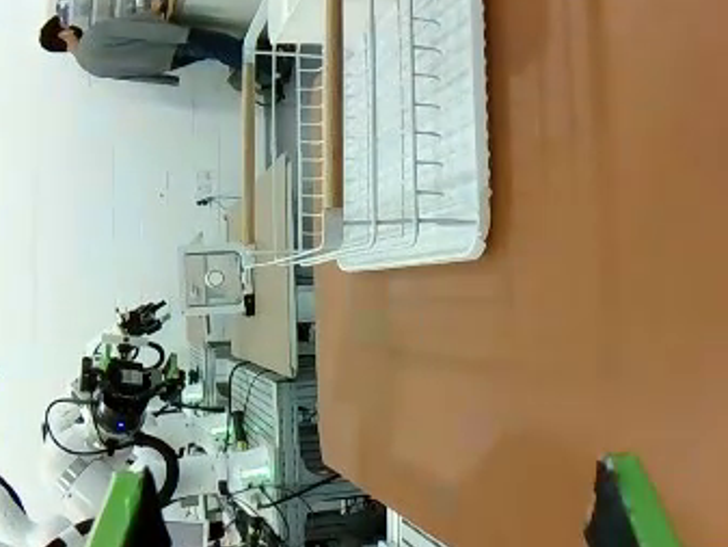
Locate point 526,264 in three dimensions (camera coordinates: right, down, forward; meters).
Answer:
(0.123, -0.007, 0.587)

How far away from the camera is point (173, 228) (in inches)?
213.38

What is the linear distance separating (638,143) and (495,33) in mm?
215

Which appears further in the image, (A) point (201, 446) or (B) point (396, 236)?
(A) point (201, 446)

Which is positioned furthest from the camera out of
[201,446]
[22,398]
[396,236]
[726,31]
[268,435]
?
[22,398]

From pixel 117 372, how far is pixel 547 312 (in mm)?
722

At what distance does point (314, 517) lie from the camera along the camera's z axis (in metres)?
2.273

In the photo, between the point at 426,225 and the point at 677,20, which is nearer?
the point at 677,20

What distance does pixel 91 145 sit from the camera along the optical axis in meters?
5.119

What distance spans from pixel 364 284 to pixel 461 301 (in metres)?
0.269

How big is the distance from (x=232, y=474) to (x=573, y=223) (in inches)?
69.57

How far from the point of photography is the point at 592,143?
1.646ft

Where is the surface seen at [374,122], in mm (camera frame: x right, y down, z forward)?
(11, -160, 819)

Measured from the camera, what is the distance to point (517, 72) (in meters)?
0.592

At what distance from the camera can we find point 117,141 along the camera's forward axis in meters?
5.211

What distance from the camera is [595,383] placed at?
0.502m

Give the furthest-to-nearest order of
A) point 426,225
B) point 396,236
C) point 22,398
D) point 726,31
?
1. point 22,398
2. point 396,236
3. point 426,225
4. point 726,31

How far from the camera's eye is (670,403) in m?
0.429

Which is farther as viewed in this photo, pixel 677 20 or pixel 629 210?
pixel 629 210

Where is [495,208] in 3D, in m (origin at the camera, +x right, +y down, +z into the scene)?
(0.108, -0.054, 0.636)

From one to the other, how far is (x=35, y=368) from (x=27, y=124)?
164.1 cm

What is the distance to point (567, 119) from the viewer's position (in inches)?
20.86

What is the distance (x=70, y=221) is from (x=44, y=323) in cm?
70.4
